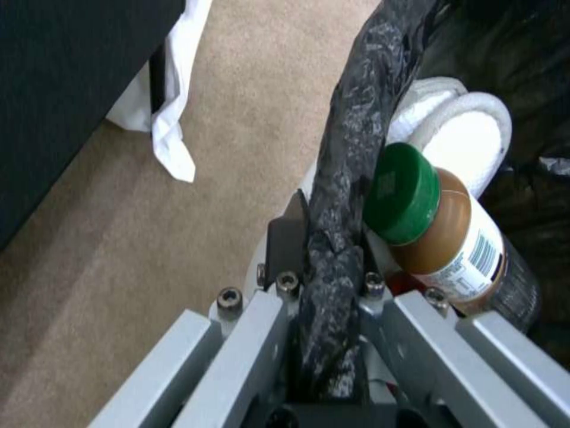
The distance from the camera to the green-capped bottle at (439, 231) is 157 mm.
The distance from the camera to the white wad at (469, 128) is 173 mm.
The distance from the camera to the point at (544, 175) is 199 mm.
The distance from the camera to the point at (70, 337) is 376 mm.
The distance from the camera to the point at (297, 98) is 694 mm.
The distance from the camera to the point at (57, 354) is 365 mm.
